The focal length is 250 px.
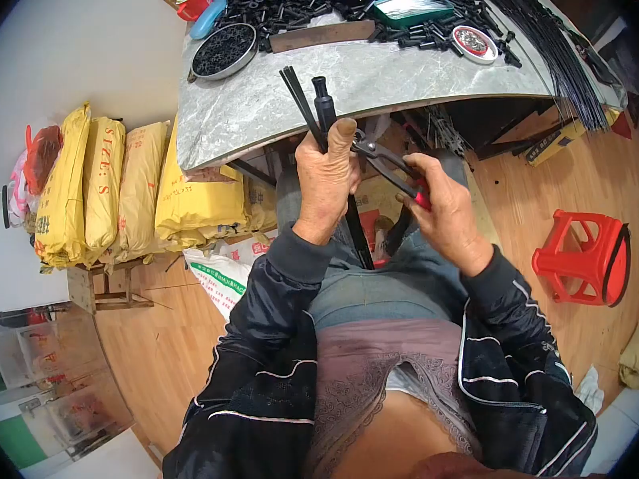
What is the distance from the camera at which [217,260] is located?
1151 millimetres

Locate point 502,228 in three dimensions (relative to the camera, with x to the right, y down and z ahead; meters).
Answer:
(0.928, -0.052, 0.993)

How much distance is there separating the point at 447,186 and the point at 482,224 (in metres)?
1.001

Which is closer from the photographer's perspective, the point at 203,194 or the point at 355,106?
the point at 355,106

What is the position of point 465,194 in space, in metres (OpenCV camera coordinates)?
(0.167, -0.051, 0.242)

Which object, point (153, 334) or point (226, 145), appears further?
point (153, 334)

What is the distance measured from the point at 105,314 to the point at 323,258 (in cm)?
264.2

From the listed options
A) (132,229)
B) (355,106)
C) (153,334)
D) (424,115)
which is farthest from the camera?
(153,334)

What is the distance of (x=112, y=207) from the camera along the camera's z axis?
27.83 inches

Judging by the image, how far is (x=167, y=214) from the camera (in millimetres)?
867

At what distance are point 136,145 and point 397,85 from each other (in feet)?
3.725

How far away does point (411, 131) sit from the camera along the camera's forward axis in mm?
1036

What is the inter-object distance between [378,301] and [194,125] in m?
0.431

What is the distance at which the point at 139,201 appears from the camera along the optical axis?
830mm

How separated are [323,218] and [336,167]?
54mm

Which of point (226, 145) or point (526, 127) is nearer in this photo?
point (226, 145)

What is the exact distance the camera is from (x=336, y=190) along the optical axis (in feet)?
0.793

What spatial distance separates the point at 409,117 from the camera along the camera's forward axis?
3.377 ft

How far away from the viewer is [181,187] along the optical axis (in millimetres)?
846

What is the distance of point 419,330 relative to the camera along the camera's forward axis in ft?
0.819

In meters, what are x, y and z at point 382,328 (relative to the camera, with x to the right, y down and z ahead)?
(0.073, 0.103, 0.268)

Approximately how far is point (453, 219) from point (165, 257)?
1.569m

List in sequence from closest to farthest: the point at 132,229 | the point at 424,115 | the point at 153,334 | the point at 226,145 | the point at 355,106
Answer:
the point at 355,106 < the point at 226,145 < the point at 132,229 < the point at 424,115 < the point at 153,334
